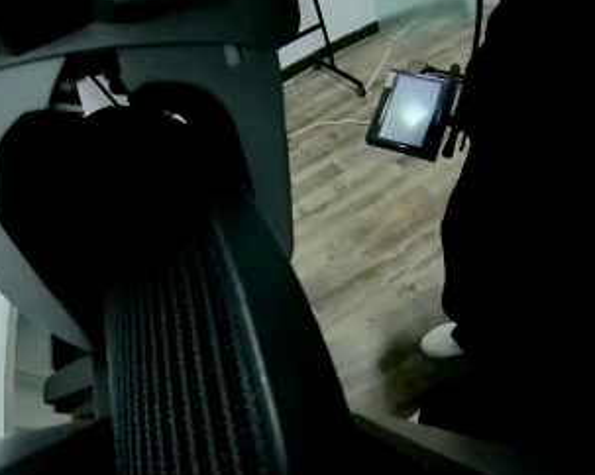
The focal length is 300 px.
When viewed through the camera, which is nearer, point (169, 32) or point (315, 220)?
point (169, 32)

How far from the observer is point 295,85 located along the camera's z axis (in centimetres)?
203.0

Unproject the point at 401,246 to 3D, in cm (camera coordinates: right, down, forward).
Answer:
(43.0, 3.1, 122.7)

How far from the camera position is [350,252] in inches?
50.13

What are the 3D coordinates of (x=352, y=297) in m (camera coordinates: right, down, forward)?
(0.222, 0.234, 1.171)

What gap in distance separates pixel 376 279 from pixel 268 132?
1136mm

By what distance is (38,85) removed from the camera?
74 mm

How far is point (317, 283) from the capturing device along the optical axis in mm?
1240

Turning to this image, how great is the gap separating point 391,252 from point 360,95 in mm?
1084

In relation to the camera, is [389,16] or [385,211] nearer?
[385,211]

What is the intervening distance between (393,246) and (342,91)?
115.5 centimetres

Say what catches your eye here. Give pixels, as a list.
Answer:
- ribbed mesh backrest (191, 411)

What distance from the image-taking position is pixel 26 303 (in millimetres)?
86

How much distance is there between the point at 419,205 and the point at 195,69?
133.5 cm

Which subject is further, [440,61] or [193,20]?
[440,61]

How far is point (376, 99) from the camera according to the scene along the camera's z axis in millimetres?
1732

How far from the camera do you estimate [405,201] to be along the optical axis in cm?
133.0

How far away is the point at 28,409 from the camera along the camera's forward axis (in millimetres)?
828
